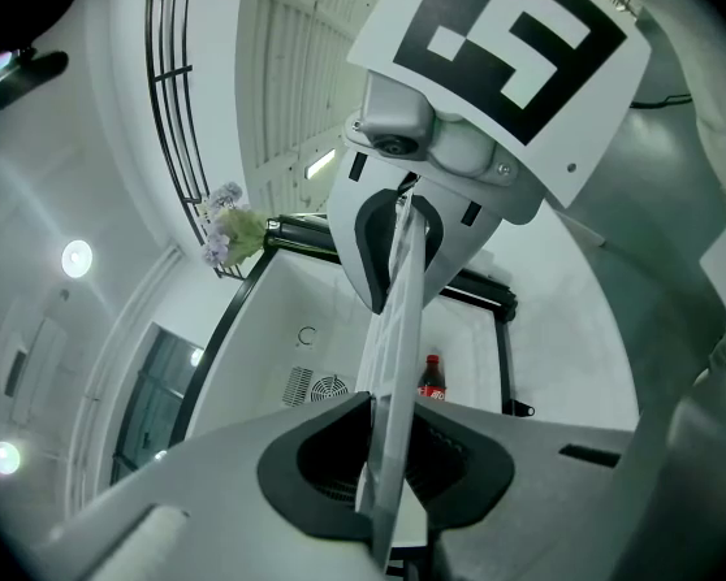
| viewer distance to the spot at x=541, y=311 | 10.0 inches. |
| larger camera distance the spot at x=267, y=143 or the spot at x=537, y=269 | The spot at x=267, y=143. |
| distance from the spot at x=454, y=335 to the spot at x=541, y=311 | 7.4 inches. |
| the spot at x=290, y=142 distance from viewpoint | 93.3 inches. |
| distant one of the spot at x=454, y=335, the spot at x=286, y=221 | The spot at x=454, y=335. |
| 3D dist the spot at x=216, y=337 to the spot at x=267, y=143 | 105.2 inches. |
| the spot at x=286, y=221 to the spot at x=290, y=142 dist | 118.1 inches. |
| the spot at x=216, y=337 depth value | 9.3 inches. |
